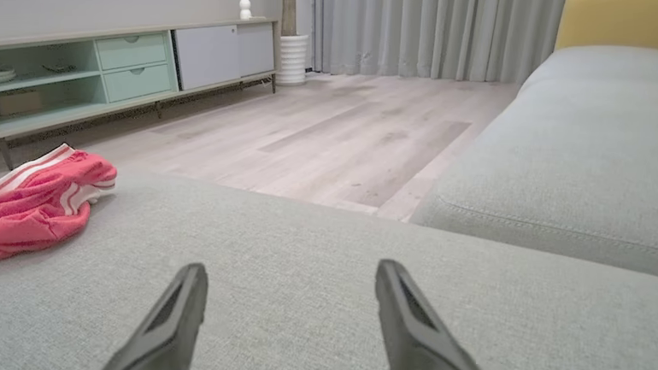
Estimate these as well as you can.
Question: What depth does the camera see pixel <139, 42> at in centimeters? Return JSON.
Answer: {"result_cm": 214.7}

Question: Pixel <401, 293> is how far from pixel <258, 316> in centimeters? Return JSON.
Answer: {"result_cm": 19.7}

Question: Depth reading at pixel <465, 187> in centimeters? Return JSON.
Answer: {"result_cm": 59.8}

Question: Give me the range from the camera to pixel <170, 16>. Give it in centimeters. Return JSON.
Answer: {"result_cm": 268.7}

